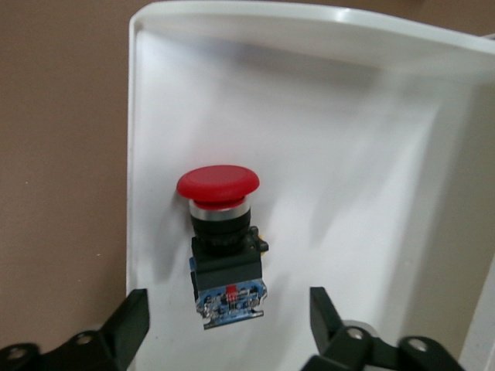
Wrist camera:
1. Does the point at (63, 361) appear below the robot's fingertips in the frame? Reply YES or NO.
YES.
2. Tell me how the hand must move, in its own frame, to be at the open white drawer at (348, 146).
It's 6.9cm to the right, 8.1cm up and 1.9cm forward.
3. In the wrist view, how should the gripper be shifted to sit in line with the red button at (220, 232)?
Translate 0.3cm to the left and 4.1cm up.
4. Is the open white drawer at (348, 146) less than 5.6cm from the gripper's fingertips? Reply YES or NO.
NO
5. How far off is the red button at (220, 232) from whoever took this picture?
13.8cm, roughly.
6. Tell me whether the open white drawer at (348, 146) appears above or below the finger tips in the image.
In the image, the open white drawer at (348, 146) is above the finger tips.
